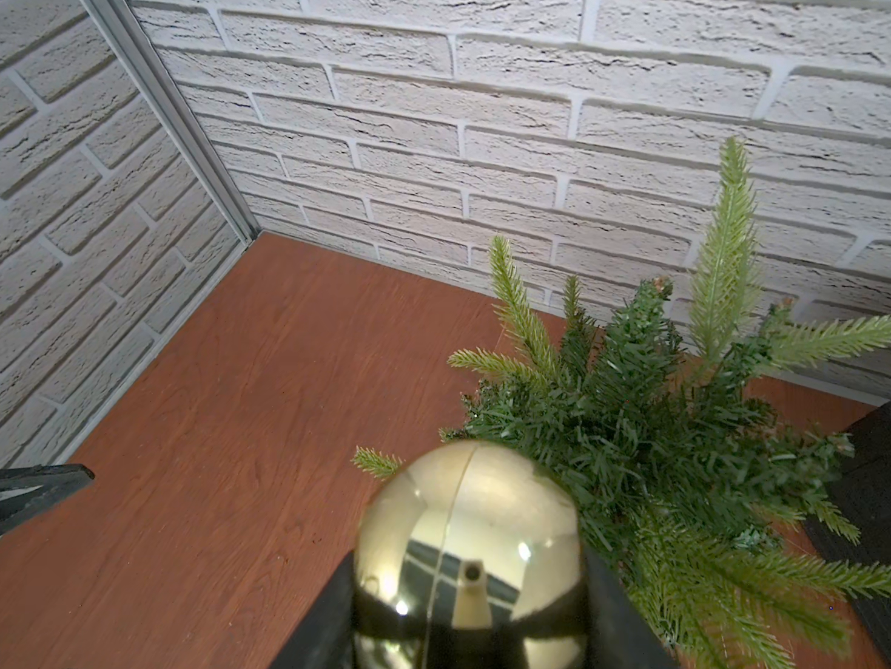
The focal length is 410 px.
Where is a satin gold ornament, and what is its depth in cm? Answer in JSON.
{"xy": [470, 571], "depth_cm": 7.0}
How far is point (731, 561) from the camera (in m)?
0.18
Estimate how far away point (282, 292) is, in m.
0.69
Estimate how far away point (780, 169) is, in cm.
39.3
